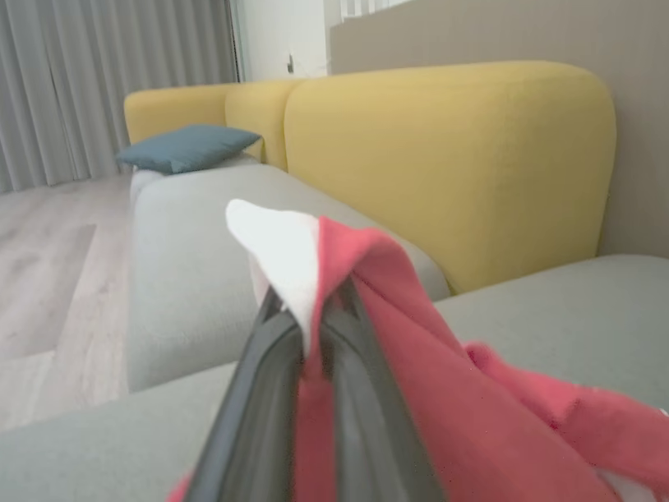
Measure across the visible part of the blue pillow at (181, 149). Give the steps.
True size ≈ 63.3 cm
Edges: (119, 160), (260, 137)
Size in the image = √((260 − 119)² + (160 − 137)²) = 143 px
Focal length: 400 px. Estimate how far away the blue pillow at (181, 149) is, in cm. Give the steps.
Depth = focal length × true size ÷ size in the image = 400 × 63.3 ÷ 143 = 177.1 cm
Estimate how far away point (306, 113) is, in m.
1.40
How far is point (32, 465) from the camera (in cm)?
35.4
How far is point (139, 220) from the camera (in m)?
1.14
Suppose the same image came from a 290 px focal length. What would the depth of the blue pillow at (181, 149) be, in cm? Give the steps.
Depth = focal length × true size ÷ size in the image = 290 × 63.3 ÷ 143 = 128.4 cm
